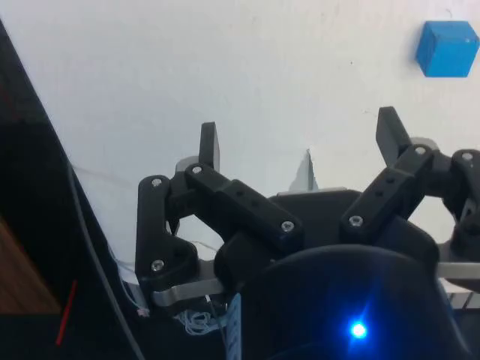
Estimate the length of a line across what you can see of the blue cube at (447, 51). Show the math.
Actual size ~ 6.5 cm
Endpoints: (447, 21), (447, 77)
Apparent size = 77 - 21 = 56 px
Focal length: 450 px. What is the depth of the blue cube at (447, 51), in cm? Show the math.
Distance = focal length * actual size / apparent size = 450 * 6.5 / 56 = 52.2 cm
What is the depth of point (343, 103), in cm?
63.5
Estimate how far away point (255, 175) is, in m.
0.739
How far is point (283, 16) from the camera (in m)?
0.547
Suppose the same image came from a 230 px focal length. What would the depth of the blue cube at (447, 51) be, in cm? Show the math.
Distance = focal length * actual size / apparent size = 230 * 6.5 / 56 = 26.7 cm
